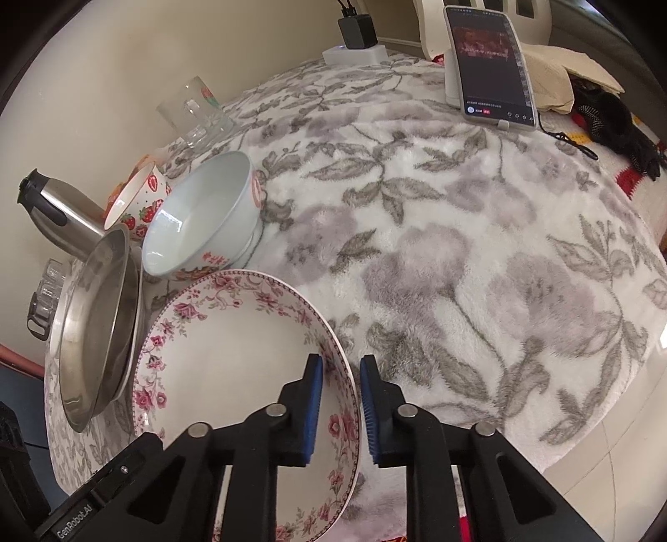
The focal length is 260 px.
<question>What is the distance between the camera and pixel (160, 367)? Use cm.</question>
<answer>16.0 cm</answer>
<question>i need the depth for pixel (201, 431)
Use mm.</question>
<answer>64 mm</answer>
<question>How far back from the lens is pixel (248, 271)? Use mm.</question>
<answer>141 mm</answer>
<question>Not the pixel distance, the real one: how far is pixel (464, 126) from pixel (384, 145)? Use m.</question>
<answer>0.076 m</answer>
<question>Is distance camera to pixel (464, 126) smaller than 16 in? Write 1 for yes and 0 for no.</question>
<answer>1</answer>
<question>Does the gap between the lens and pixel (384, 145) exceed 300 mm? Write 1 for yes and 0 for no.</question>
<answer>0</answer>
